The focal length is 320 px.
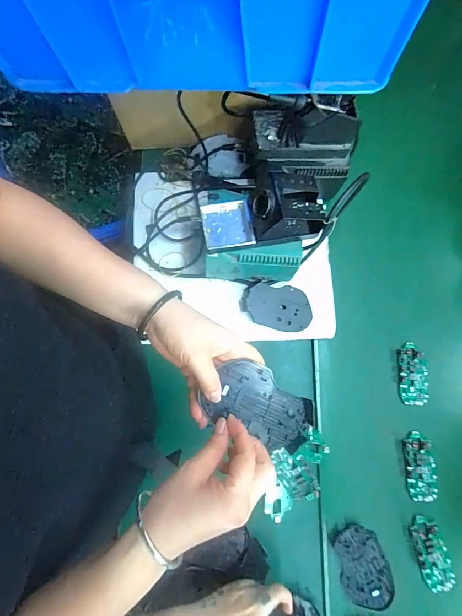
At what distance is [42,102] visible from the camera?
87.6 cm

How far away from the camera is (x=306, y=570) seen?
18.65 inches

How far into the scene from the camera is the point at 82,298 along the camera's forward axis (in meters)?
0.31

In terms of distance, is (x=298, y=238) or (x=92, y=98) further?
(x=92, y=98)

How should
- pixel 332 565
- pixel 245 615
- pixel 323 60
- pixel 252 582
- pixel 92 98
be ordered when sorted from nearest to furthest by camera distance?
pixel 323 60, pixel 245 615, pixel 252 582, pixel 332 565, pixel 92 98

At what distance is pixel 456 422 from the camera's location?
1.687 feet

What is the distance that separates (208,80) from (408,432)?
571 millimetres

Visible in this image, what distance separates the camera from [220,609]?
0.39 metres

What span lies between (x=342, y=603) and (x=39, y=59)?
30.96 inches

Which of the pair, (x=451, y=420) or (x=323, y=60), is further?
(x=451, y=420)

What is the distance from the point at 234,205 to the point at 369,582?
23.01 inches

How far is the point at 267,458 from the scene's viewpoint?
29.2cm

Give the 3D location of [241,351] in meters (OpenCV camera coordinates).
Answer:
(0.011, 0.044, 0.325)

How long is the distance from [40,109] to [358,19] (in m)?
0.90

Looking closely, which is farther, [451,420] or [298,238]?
[451,420]

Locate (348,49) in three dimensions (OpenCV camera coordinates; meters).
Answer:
(0.118, -0.261, 0.325)

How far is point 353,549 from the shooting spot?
480 millimetres

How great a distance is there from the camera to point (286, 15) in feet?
0.97

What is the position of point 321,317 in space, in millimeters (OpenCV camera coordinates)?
(150, 16, 538)

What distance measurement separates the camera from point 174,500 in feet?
0.82

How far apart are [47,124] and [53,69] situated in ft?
2.12

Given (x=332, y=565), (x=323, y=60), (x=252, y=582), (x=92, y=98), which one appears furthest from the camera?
(x=92, y=98)

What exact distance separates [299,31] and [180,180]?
1.043 ft
